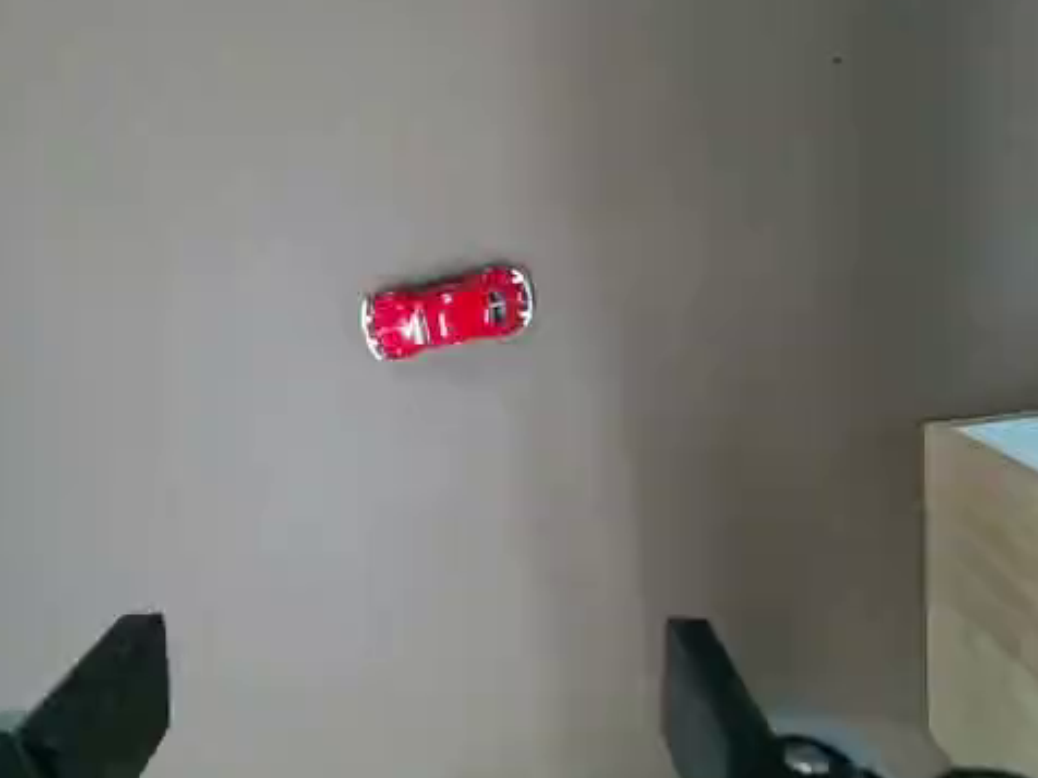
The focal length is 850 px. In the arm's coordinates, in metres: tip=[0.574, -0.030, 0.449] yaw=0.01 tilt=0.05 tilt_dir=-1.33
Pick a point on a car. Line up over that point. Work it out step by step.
Car: at (445, 310)
Going straight down, the gripper lands at: (457, 321)
Error right in the picture ≈ -0.008 m
Error up in the picture ≈ 0.007 m
Picture right, in the arm's axes = (cos(yaw), sin(yaw)) = (cos(0.01), sin(0.01)) = (1.000, 0.010)
Picture up, in the arm's axes = (-sin(yaw), cos(yaw)) = (-0.010, 1.000)
Move = error right × picture right + error up × picture up = -0.008 × (1.000, 0.010) + 0.007 × (-0.010, 1.000) = (-0.008, 0.007) m
Target = tip + move = (0.574, -0.030) + (-0.008, 0.007) = (0.566, -0.023) m
Distance to move = √((-0.008)² + 0.007²) = 0.011 m
Lined up before the move (within 0.02 m)? 0.011 < 0.02, so yes
